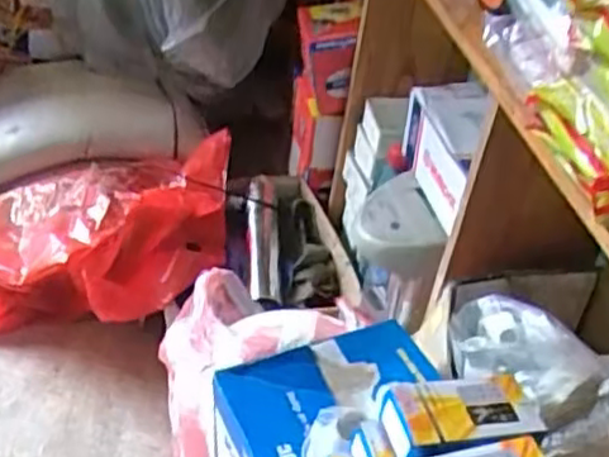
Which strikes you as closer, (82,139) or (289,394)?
(289,394)

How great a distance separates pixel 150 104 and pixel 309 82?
348 millimetres

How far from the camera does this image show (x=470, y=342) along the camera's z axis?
0.79 meters

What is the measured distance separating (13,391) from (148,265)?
287mm

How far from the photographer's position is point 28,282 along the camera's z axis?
4.104 feet

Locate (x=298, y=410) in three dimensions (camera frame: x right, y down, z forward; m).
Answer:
(-0.006, 0.167, 0.721)

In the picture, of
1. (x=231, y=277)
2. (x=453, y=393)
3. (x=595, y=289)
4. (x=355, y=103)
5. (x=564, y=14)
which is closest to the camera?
(x=453, y=393)

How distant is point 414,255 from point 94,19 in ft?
3.25

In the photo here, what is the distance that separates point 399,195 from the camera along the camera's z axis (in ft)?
3.50

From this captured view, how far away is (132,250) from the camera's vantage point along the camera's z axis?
1.25 meters

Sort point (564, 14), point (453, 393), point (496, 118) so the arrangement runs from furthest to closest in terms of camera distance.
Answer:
1. point (496, 118)
2. point (564, 14)
3. point (453, 393)

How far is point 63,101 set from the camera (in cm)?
144.3

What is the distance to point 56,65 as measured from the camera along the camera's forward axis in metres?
1.46

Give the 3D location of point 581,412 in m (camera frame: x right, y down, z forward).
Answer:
(0.251, 0.167, 0.724)

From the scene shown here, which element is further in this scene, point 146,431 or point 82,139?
point 82,139

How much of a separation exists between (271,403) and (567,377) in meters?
0.27

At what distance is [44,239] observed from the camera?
4.141 ft

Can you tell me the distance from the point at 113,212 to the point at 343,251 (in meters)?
0.38

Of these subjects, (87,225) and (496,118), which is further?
(87,225)

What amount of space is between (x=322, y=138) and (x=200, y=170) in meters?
0.23

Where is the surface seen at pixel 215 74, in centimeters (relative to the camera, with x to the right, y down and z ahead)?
(-16.9, -29.3, 151.5)

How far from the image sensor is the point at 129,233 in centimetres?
125.3

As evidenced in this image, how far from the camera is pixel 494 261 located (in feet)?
3.15
